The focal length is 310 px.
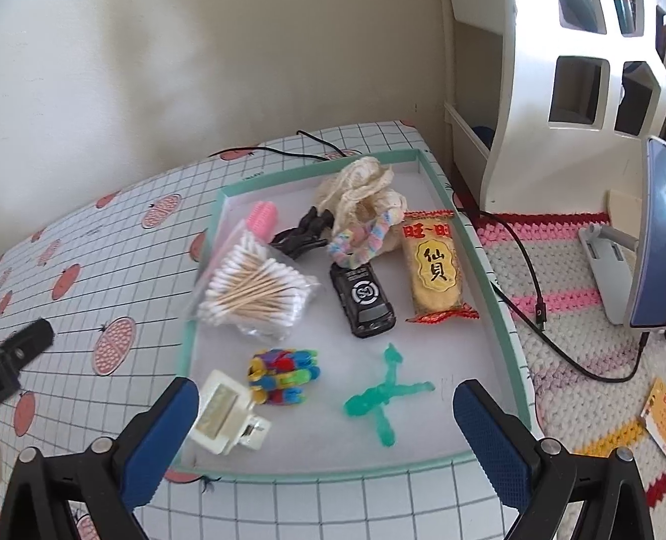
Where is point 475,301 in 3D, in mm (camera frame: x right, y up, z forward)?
(102, -21, 203)

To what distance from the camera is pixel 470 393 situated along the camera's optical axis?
8.6 cm

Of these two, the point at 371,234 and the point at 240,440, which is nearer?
the point at 240,440

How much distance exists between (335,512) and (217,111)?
533 mm

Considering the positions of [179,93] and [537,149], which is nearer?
[537,149]

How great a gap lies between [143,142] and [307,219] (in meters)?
0.398

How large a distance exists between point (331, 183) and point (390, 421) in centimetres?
19.9

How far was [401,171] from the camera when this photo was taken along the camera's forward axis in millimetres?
306

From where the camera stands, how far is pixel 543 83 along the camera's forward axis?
164 millimetres

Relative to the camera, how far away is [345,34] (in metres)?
0.368

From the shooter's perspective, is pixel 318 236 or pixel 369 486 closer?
pixel 369 486

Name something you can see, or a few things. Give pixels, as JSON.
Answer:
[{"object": "teal tray", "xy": [472, 242]}]

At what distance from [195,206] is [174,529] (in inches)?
12.95

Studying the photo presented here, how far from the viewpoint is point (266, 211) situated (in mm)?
274

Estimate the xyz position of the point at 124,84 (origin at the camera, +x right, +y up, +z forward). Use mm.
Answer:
(-328, 305, 343)

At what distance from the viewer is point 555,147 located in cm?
20.5

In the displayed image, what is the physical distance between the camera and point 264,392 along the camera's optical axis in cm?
16.8

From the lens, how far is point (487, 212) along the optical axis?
0.259m
